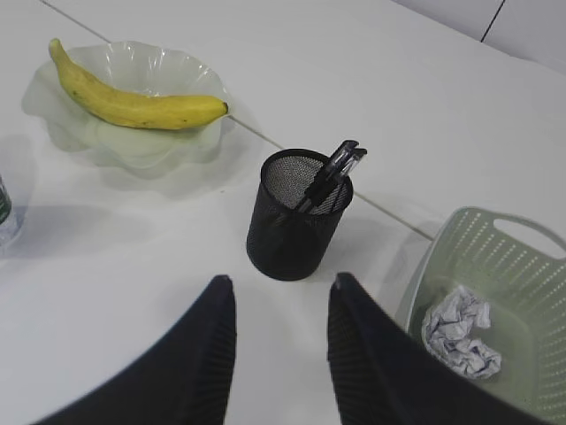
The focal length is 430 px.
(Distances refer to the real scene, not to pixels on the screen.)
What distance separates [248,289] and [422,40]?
0.652 meters

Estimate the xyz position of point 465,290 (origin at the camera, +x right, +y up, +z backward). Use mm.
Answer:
(165, -87, -397)

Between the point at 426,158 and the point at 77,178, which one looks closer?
the point at 77,178

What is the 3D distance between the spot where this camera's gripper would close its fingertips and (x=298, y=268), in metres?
0.291

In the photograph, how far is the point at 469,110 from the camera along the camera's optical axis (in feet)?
2.290

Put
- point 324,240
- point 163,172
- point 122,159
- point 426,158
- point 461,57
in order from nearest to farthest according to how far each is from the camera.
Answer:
point 324,240
point 122,159
point 163,172
point 426,158
point 461,57

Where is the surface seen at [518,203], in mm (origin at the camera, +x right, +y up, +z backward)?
(303, -10, -566)

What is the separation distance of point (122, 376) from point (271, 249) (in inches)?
12.73

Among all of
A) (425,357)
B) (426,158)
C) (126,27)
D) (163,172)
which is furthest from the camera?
(126,27)

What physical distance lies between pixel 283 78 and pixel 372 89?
0.144 m

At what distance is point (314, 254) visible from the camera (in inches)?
15.66

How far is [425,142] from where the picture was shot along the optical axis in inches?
24.39

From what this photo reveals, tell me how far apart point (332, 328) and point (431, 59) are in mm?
778

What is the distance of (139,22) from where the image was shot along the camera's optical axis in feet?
2.301

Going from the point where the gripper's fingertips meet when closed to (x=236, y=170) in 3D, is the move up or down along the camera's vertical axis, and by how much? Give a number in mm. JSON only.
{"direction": "up", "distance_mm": 55}

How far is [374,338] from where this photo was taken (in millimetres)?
84

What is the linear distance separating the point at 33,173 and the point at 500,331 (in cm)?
49.7

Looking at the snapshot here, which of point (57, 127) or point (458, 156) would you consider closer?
point (57, 127)

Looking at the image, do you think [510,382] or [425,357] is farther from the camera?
[510,382]

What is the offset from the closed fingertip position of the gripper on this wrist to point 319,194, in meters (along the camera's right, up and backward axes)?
(0.034, 0.026, -0.277)

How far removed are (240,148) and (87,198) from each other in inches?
7.31

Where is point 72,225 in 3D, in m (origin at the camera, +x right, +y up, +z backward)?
(-0.204, -0.029, -0.422)

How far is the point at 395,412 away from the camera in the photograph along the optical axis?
2.41 inches

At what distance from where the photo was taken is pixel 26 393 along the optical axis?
0.318 m

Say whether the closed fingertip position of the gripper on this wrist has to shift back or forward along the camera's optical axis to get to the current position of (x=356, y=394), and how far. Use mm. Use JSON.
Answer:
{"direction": "back", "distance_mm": 34}

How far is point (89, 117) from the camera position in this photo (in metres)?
0.522

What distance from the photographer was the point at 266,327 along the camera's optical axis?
0.387 meters
